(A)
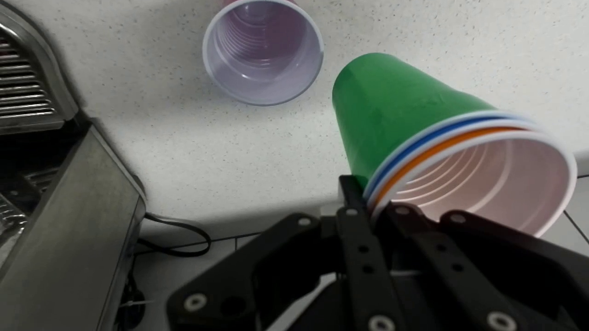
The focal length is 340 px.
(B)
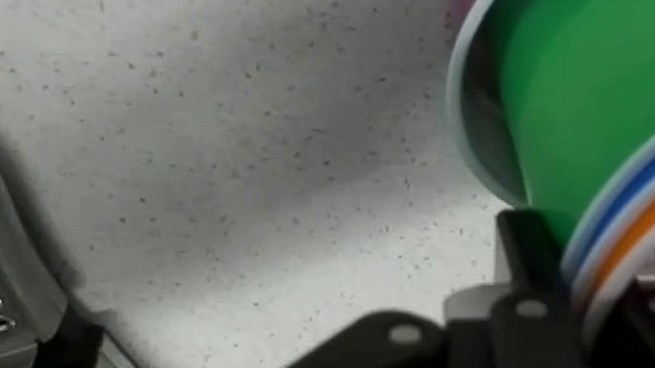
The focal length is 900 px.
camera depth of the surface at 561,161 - 16 centimetres.
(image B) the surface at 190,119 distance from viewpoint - 35 centimetres.
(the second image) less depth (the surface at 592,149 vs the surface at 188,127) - The surface at 592,149.
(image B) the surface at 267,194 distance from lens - 37 centimetres.
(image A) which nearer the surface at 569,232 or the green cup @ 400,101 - The green cup @ 400,101.
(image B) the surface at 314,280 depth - 40 centimetres.
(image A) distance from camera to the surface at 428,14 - 36 centimetres.
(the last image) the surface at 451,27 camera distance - 32 centimetres.
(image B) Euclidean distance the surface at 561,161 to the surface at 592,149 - 1 centimetre.
